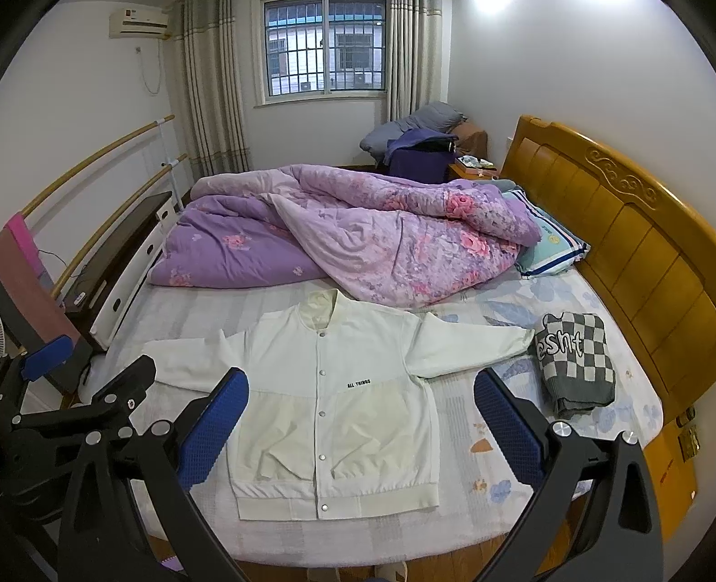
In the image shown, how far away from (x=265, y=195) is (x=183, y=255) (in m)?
0.45

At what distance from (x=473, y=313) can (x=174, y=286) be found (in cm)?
114.9

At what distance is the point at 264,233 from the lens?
1083 mm

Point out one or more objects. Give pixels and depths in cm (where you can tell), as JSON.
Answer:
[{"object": "folded grey-and-white checkered garment", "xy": [575, 364], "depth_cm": 63.2}, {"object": "white snap-button jacket", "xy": [333, 396], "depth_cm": 69.2}, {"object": "wooden headboard", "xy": [632, 233]}]

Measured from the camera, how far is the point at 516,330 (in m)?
0.84

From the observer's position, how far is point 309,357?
780 millimetres

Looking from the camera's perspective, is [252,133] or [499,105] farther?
[252,133]

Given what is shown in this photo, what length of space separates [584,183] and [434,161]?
127.4 cm

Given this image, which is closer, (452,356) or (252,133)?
(452,356)

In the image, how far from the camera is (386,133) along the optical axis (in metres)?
2.31

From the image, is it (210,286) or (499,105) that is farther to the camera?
(499,105)

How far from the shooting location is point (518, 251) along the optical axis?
3.261 ft

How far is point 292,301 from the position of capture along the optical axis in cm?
94.2

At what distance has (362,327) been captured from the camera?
865 mm

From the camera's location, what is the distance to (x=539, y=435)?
0.08 meters

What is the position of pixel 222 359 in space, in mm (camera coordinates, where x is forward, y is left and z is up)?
(752, 405, -203)

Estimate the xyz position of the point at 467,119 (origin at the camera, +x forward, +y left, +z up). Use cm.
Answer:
(219.4, -105.6, 165.2)

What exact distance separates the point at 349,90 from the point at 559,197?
2504 millimetres
